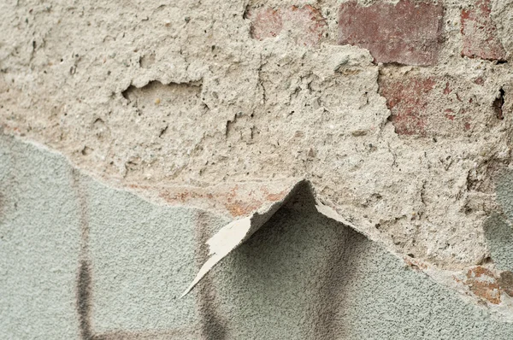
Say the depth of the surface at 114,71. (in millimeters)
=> The depth is 2220 mm.
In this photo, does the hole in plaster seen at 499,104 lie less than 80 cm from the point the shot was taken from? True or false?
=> false
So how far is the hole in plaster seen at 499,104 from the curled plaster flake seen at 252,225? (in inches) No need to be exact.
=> Roughly 21 in.
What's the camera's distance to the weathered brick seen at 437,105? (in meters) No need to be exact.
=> Roughly 1.96 m.
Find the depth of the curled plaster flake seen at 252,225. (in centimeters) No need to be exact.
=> Around 194 cm.
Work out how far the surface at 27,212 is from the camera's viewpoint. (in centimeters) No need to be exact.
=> Approximately 230 cm.
